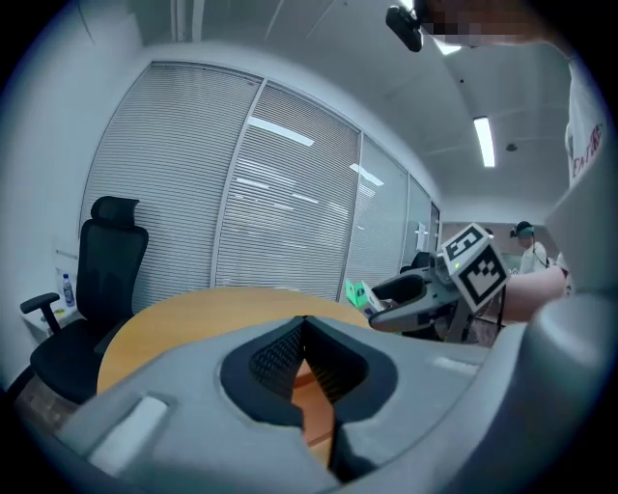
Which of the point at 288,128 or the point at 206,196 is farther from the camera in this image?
the point at 288,128

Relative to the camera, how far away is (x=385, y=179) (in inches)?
63.86

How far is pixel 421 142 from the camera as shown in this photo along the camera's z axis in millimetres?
2149

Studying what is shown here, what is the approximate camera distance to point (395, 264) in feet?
6.135

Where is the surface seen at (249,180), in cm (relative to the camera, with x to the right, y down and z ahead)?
(-40.1, -43.7, 90.9)

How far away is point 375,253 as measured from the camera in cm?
160.2

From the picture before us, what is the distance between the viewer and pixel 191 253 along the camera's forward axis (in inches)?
30.61

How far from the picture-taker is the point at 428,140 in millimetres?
2139

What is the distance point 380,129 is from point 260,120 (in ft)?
5.404

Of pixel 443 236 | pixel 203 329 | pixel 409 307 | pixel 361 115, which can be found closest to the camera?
pixel 409 307

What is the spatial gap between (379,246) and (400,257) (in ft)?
1.973

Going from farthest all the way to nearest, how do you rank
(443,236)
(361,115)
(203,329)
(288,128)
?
(443,236), (361,115), (288,128), (203,329)

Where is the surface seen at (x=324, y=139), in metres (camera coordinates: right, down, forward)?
(0.151, -0.970, 1.163)

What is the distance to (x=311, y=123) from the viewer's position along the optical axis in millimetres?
1083

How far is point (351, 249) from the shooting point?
140.6cm

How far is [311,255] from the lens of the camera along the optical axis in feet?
3.921

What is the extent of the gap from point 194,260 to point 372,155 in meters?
2.002

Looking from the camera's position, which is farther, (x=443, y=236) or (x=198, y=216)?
(x=443, y=236)

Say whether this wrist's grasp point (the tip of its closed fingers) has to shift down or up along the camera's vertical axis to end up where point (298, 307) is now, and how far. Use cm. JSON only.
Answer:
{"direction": "down", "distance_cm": 27.4}

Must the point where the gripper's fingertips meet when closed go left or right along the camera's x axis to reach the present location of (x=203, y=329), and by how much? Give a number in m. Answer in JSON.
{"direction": "left", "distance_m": 0.352}

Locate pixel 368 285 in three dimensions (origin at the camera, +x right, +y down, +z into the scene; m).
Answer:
(0.699, 0.472, 1.597)

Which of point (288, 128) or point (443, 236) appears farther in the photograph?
point (443, 236)

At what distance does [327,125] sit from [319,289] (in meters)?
1.555

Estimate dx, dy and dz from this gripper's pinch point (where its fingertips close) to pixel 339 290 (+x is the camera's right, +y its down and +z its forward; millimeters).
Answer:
(297, 401, 1270)

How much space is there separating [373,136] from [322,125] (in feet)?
2.454

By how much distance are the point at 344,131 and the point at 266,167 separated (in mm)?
958

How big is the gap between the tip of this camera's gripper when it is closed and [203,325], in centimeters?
51.2
